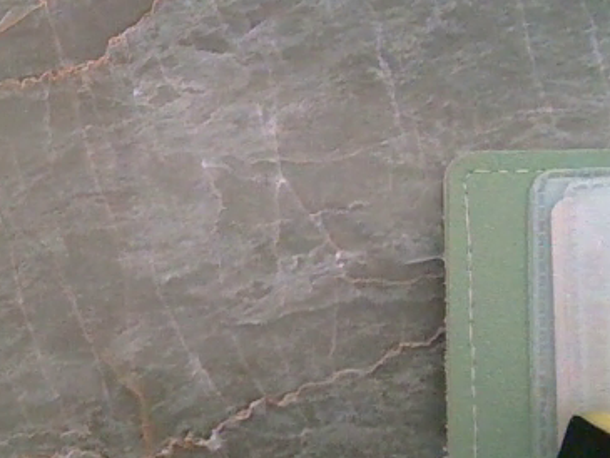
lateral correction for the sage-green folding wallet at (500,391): 0.04 metres to the right
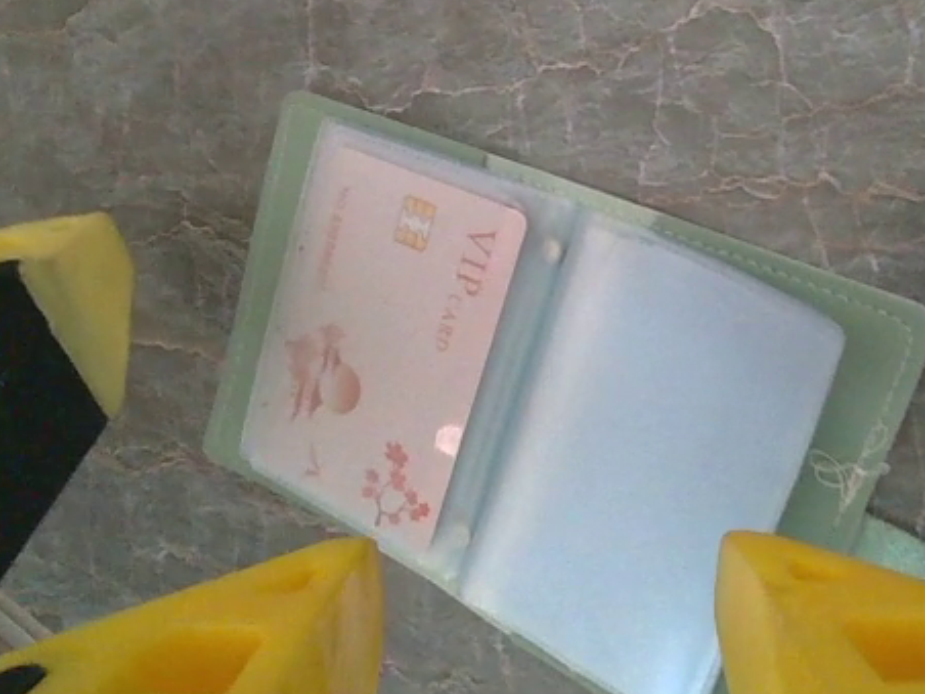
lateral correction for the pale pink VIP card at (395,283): 0.04 metres to the left
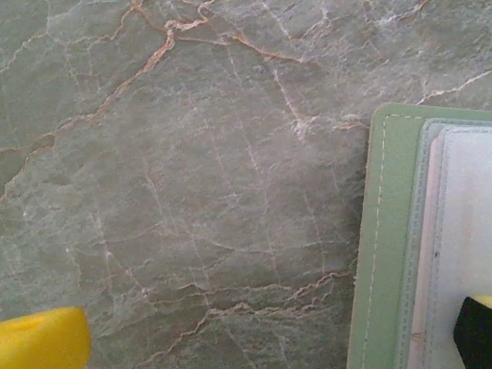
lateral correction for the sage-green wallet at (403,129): 0.04 metres to the right
